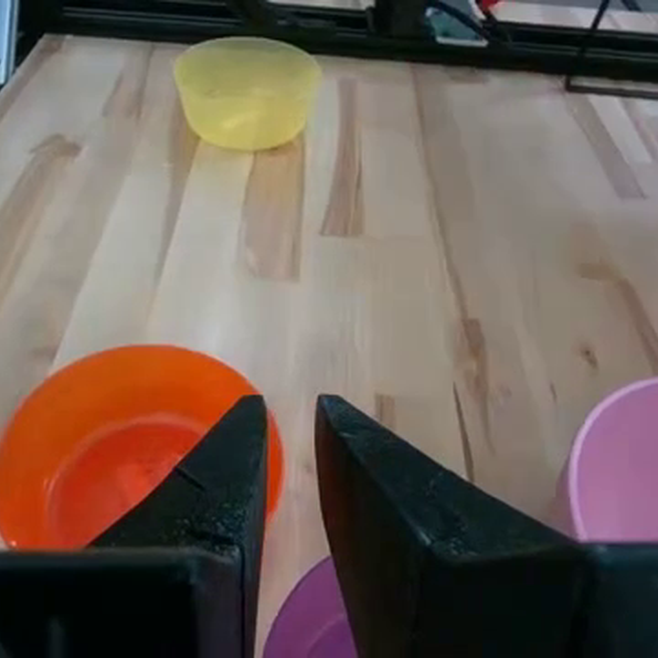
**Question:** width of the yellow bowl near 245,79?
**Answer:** 107 millimetres

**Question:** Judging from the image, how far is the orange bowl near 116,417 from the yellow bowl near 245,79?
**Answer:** 340 millimetres

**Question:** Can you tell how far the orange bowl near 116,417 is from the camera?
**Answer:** 296 millimetres

